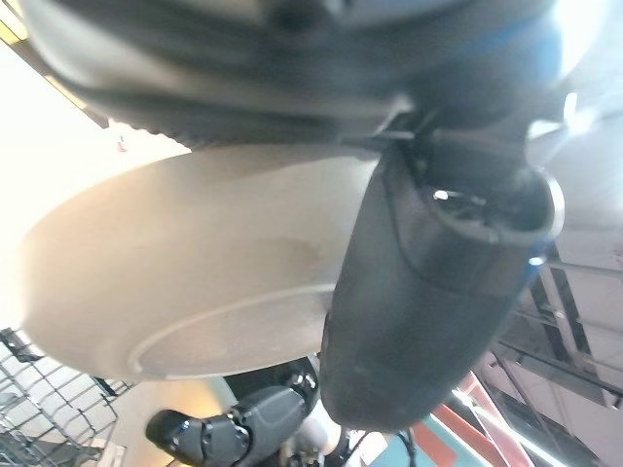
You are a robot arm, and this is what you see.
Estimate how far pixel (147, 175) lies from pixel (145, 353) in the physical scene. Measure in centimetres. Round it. ~7 centimetres
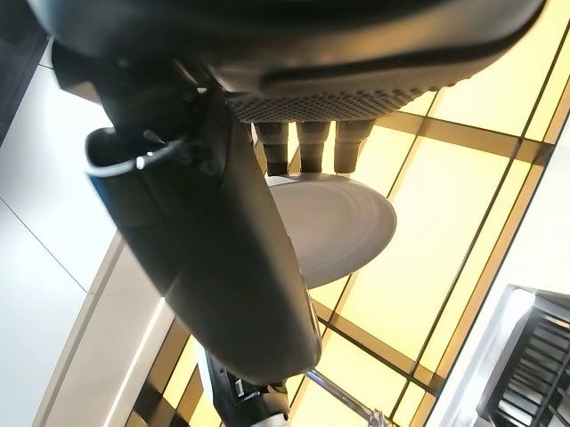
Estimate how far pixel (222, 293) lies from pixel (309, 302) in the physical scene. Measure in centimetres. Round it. ~3 centimetres
